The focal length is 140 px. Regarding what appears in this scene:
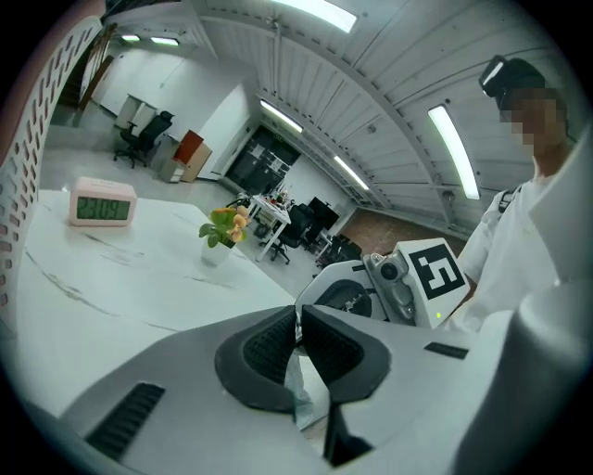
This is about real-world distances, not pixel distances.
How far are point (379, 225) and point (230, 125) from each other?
4719mm

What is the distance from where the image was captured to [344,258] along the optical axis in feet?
9.167

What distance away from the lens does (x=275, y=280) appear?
73.69 inches

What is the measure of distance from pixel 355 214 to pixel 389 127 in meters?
3.285

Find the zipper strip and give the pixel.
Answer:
(298, 369)

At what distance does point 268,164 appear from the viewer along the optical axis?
412.0 cm

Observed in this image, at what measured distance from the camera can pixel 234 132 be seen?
3014mm

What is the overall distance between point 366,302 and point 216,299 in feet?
0.856

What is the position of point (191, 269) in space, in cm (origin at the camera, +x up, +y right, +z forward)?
(-6.9, -22.4, 25.0)

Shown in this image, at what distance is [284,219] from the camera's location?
1.816m

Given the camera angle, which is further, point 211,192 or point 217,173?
point 217,173

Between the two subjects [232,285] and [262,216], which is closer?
[232,285]

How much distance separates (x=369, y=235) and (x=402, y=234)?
3.194 ft

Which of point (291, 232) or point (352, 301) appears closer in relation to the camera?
point (352, 301)

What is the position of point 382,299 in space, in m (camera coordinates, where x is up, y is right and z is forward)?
(-0.065, 0.088, 0.125)

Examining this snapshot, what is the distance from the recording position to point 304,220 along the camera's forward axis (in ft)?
8.466

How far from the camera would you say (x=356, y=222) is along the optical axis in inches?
177.36

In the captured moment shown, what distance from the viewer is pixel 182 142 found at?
1897mm
